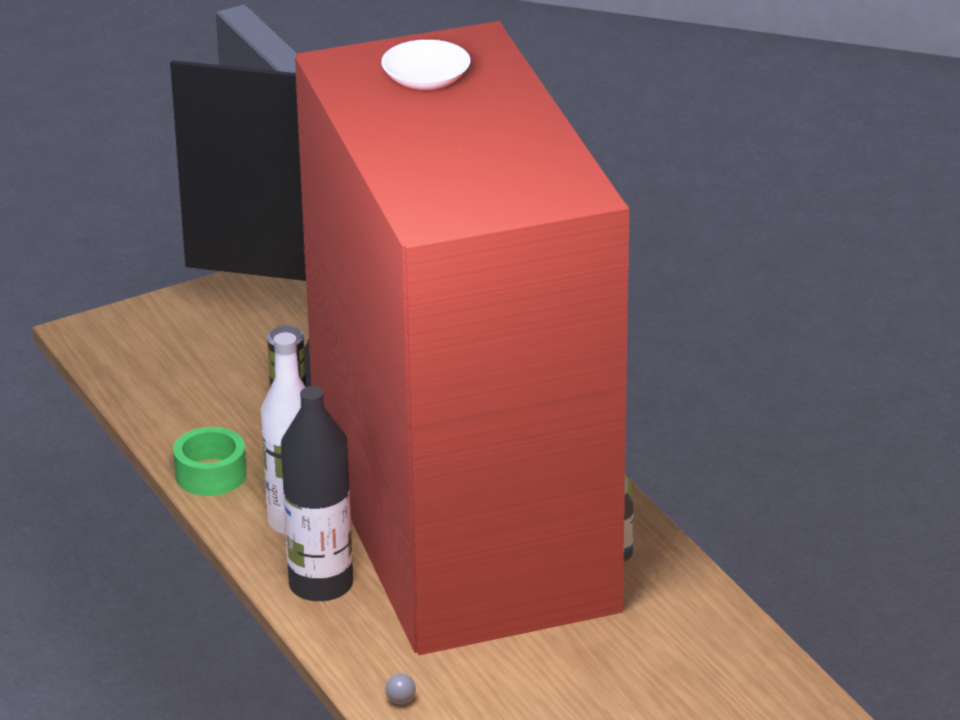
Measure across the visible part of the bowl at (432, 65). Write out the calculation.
Physical size: about 11.3 cm
Endpoints: (382, 65), (468, 65)
Size in the image = 468 - 382 = 86 px
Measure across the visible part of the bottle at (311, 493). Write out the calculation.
Physical size: about 8.7 cm
Endpoints: (283, 495), (349, 492)
Size in the image = sqrt((349 - 283)^2 + (495 - 492)^2) = 66 px
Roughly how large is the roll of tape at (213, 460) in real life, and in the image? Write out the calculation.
Physical size: about 9.9 cm
Endpoints: (174, 463), (245, 459)
Size in the image = sqrt((245 - 174)^2 + (463 - 459)^2) = 71 px
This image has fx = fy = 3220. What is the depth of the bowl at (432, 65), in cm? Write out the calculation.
Depth = focal length * physical size / size in the image = 3220 * 11.3 / 86 = 423.1 cm
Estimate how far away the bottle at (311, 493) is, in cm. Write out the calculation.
Depth = focal length * physical size / size in the image = 3220 * 8.7 / 66 = 424.5 cm
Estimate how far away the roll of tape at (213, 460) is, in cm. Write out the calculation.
Depth = focal length * physical size / size in the image = 3220 * 9.9 / 71 = 449.0 cm
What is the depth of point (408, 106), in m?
4.168
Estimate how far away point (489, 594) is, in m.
4.213
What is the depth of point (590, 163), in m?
4.042
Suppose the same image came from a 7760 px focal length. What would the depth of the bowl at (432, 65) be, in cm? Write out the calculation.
Depth = focal length * physical size / size in the image = 7760 * 11.3 / 86 = 1019.6 cm
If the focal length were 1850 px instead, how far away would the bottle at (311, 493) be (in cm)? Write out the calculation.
Depth = focal length * physical size / size in the image = 1850 * 8.7 / 66 = 243.9 cm
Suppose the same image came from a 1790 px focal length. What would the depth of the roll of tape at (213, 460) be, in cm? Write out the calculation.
Depth = focal length * physical size / size in the image = 1790 * 9.9 / 71 = 249.6 cm
